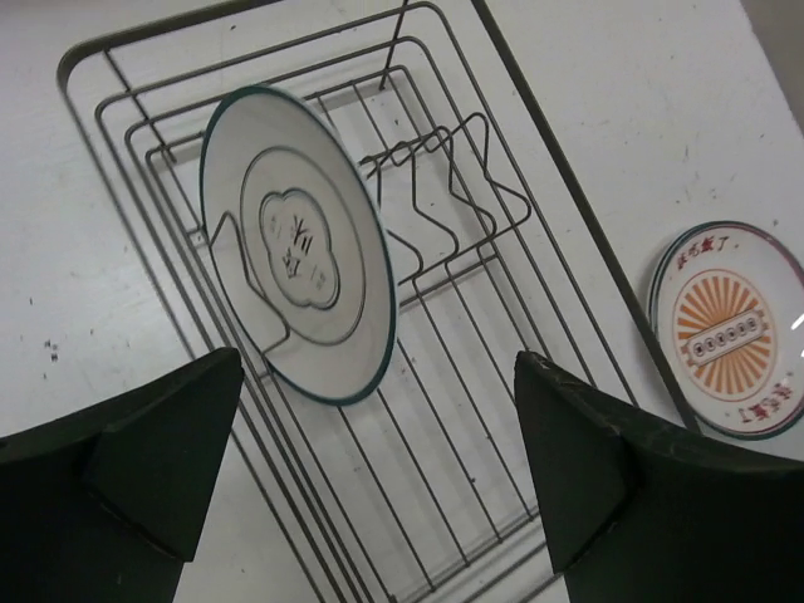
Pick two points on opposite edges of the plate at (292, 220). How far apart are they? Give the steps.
Actual size: about 17.2 cm
Opposite edges: (248, 86), (347, 403)
Size in pixels = sqrt((347 - 248)^2 + (403 - 86)^2) = 332 px
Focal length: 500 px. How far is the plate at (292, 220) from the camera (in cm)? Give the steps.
Depth = focal length * actual size / size in pixels = 500 * 17.2 / 332 = 25.9 cm
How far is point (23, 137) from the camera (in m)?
0.33
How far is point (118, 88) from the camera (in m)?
0.35
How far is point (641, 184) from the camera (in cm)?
46.9
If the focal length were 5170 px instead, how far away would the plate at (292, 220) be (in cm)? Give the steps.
Depth = focal length * actual size / size in pixels = 5170 * 17.2 / 332 = 267.8 cm
